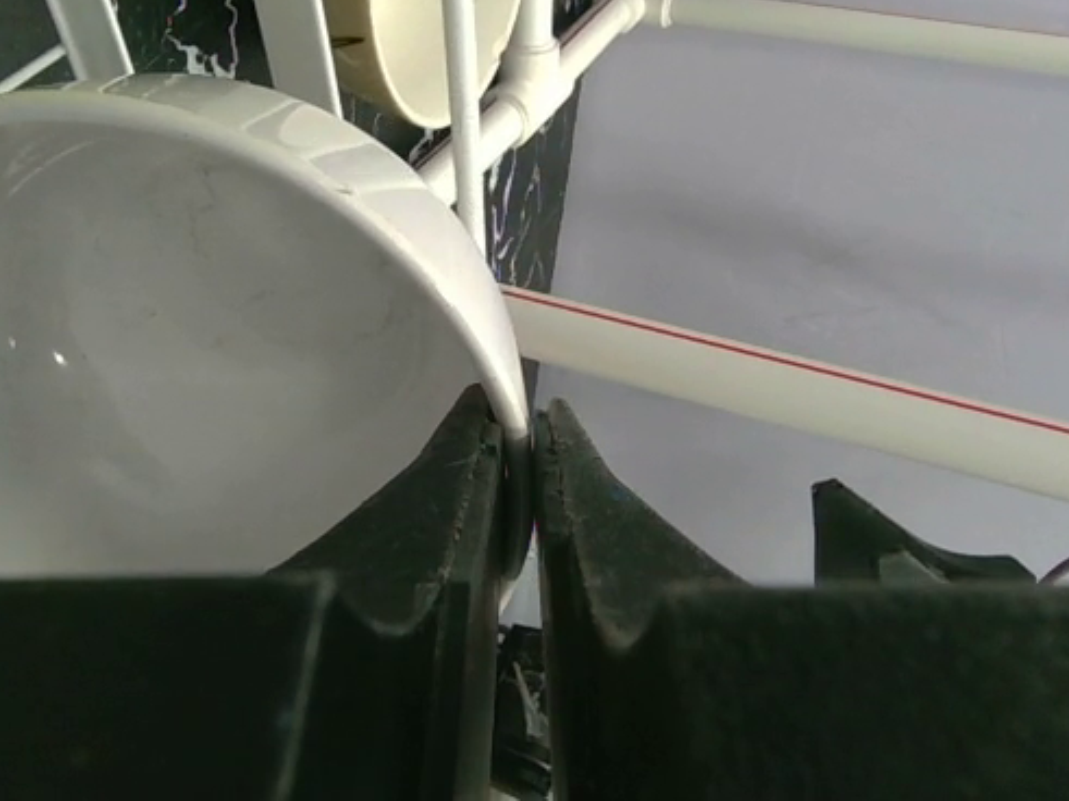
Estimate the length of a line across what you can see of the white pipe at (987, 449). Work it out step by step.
True size ≈ 2.2 cm
Opposite edges: (981, 475), (998, 407)
Size in pixels = √((998 - 981)² + (475 - 407)²) = 70 px
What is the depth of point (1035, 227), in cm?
63.1
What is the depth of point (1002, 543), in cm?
68.7
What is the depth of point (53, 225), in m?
0.153
